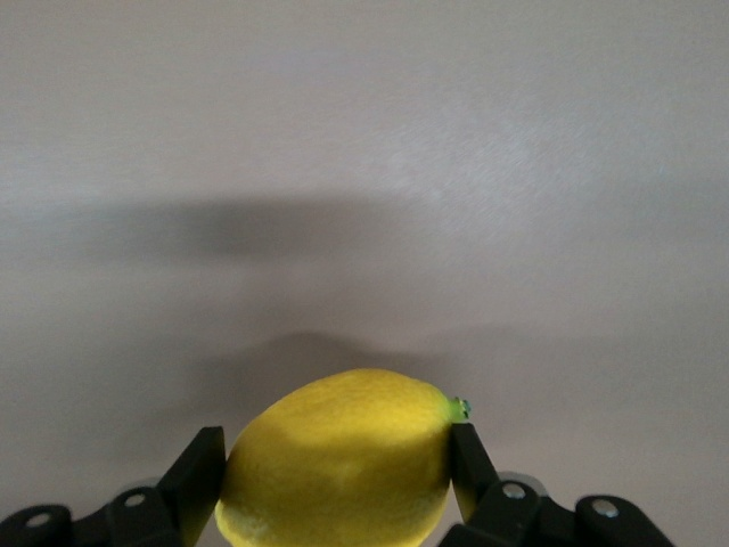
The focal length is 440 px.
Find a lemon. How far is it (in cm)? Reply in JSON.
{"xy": [343, 462], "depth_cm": 12.2}
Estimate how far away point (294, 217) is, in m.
0.219
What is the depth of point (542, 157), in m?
0.213
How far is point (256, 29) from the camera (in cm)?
20.4
